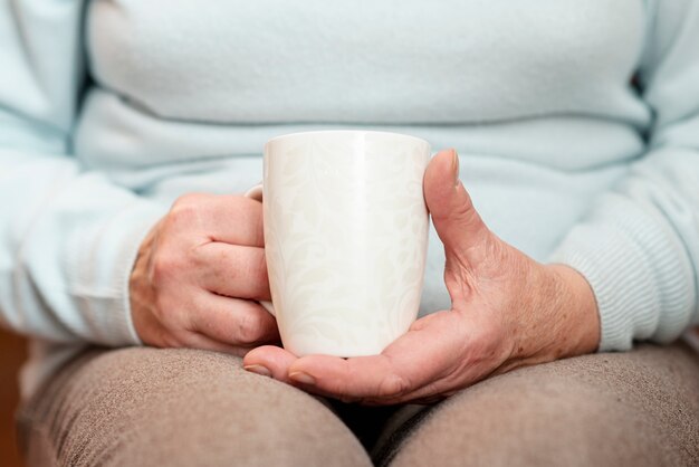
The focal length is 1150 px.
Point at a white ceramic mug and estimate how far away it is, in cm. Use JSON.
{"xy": [343, 238], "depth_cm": 54.8}
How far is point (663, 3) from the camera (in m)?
0.76
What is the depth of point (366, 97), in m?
0.72
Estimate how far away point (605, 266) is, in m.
0.67
